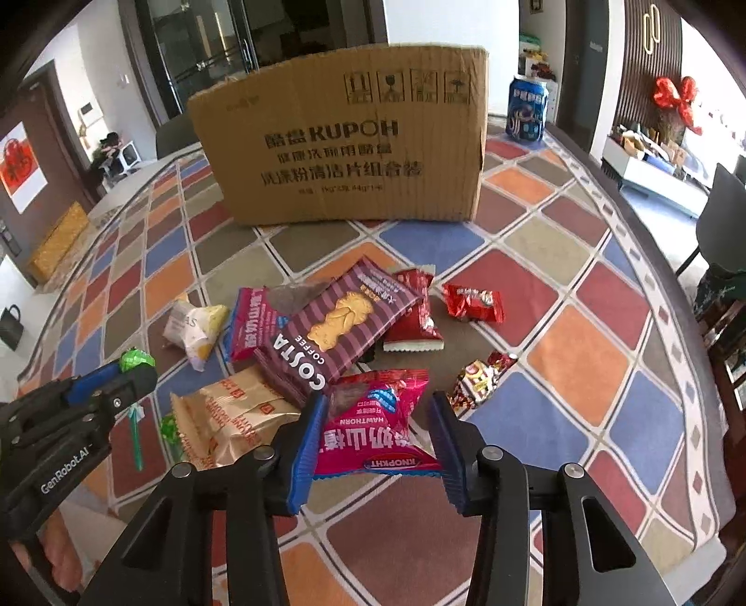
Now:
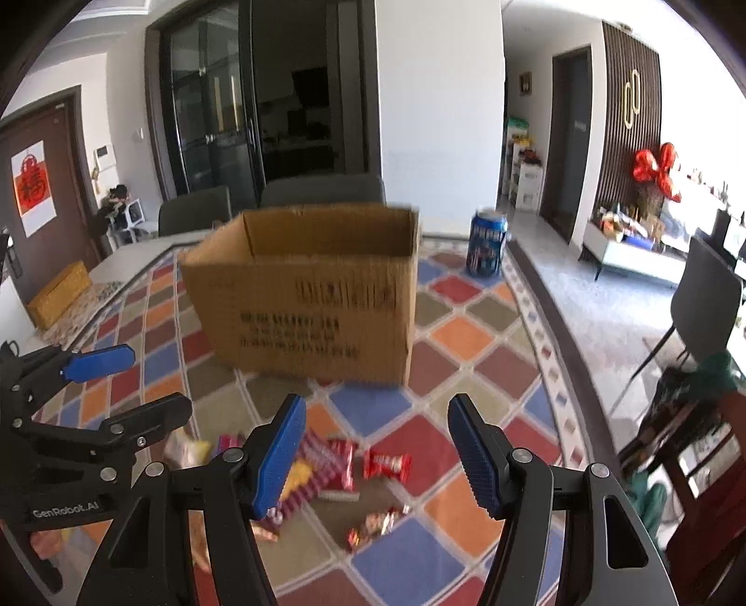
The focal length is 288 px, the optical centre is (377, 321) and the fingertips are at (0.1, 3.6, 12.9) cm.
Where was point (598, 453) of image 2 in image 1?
[680, 318]
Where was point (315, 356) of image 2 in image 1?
[362, 184]
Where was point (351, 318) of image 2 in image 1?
[415, 118]
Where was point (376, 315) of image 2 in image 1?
[447, 111]
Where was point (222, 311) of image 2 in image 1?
[242, 142]
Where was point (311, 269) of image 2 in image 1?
[364, 55]
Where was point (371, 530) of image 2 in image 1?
[473, 387]
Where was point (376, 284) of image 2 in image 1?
[448, 69]
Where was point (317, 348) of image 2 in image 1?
[367, 169]
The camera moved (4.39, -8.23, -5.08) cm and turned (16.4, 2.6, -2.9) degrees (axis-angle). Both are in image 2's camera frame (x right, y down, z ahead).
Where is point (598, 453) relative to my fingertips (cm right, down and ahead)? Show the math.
Match in image 1: (680, 318)
Lens distortion: too large to triangulate
Estimated depth: about 20.6 cm
Right of the camera: about 22.8 cm
Down from the camera: about 13.6 cm
Offset = (right, down, depth) - fingertips = (22.8, 13.6, 20.6) - (0.1, 3.6, 12.9) = (22.7, 10.0, 7.7) cm
Would closing now pinch that exact spot? no
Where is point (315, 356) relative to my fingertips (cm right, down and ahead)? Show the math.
Match in image 1: (362, 184)
Lens distortion: too large to triangulate
Estimated depth: about 27.7 cm
Right of the camera: about -6.1 cm
Down from the camera: about 3.5 cm
Offset = (right, down, depth) - fingertips = (-6.1, 3.5, 27.7) - (0.1, 3.6, 12.9) = (-6.2, -0.1, 14.8) cm
Would closing now pinch that exact spot? no
